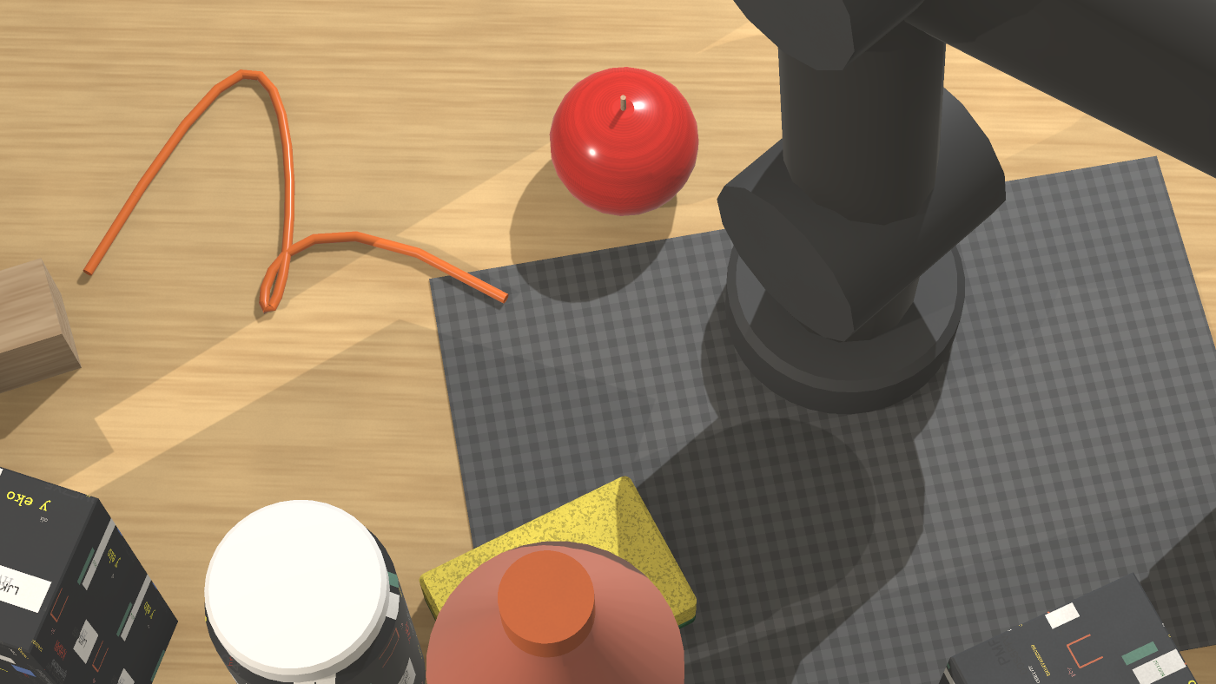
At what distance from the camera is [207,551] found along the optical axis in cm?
106.6

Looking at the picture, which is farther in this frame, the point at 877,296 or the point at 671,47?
the point at 671,47

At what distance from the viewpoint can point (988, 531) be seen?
1063mm

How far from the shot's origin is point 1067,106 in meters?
1.15

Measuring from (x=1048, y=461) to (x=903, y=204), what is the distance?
0.604 ft

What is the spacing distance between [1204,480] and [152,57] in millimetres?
544

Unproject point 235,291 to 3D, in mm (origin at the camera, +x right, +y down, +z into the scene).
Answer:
(-176, -24, 1116)

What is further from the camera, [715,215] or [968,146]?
[715,215]

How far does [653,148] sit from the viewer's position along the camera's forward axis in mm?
1077

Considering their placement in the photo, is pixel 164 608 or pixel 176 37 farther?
pixel 176 37

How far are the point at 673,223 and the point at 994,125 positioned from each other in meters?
0.16

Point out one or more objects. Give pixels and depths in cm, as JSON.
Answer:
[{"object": "jar", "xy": [309, 601], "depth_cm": 90.5}]

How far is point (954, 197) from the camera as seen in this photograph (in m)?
0.97

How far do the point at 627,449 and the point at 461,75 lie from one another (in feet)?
0.70

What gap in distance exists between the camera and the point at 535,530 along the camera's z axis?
103.7 cm

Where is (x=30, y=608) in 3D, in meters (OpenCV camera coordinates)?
(-0.216, 0.100, 0.883)

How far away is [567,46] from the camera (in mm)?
1166

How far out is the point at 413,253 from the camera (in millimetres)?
1117
